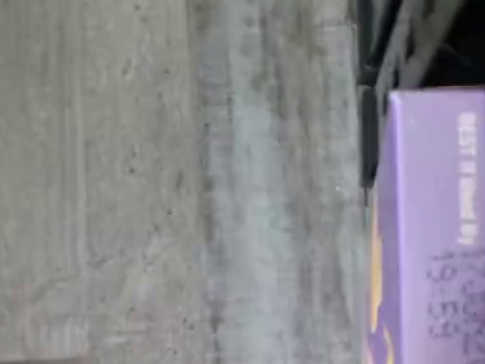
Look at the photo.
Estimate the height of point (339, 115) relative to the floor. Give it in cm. Its height is 0.0 cm.
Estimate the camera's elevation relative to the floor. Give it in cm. The camera is at 39.4 cm.
